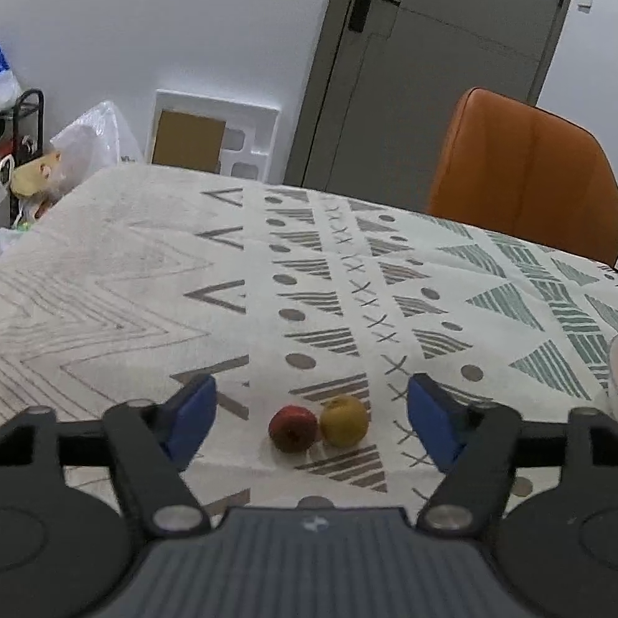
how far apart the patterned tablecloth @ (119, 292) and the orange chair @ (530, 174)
774 mm
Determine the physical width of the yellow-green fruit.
27 mm
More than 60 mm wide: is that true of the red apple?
no
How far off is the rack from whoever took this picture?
1477 mm
